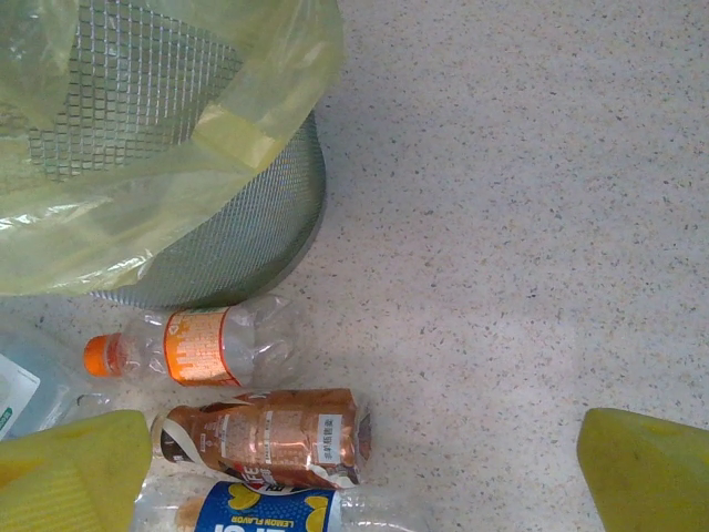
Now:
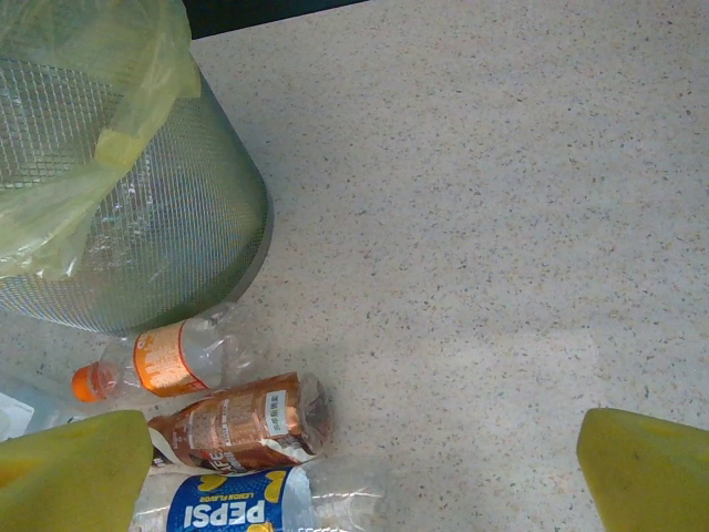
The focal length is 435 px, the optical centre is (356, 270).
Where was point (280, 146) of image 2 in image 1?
[342, 115]
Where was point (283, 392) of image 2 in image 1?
[338, 418]
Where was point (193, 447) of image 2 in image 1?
[224, 455]
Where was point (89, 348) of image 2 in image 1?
[99, 309]
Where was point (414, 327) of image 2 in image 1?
[471, 353]
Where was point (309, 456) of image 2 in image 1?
[353, 484]
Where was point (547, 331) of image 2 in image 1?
[612, 384]
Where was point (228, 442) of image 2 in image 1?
[268, 460]
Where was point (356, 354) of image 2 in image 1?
[404, 370]
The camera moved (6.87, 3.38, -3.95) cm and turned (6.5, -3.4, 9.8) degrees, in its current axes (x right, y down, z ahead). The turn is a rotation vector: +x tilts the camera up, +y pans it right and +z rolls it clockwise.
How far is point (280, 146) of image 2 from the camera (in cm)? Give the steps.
Match in image 1: (342, 115)
Lens distortion: small
Corrected for the turn = (342, 115) rotated by (-6.5, 3.4, -9.8) degrees = (347, 171)
Shift in x = 347 - 280 = 67 px
Pixels from centre = 347 - 356 = -9 px
Depth = (focal length * move right - pixels from centre * move ahead) / shift = (435 * 6.87 - (-9) * (-3.95)) / 67 = (2988.45 - 35.55) / 67 = 2952.9 / 67 = 44.1 cm
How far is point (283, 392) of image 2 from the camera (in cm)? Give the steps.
Match in image 1: (338, 418)
Lens distortion: small
Corrected for the turn = (338, 418) rotated by (-6.5, 3.4, -9.8) degrees = (395, 474)
Shift in x = 395 - 283 = 112 px
Pixels from centre = 395 - 356 = 39 px
Depth = (focal length * move right - pixels from centre * move ahead) / shift = (435 * 6.87 - 39 * (-3.95)) / 112 = (2988.45 - (-154.05)) / 112 = 3142.5 / 112 = 28.1 cm
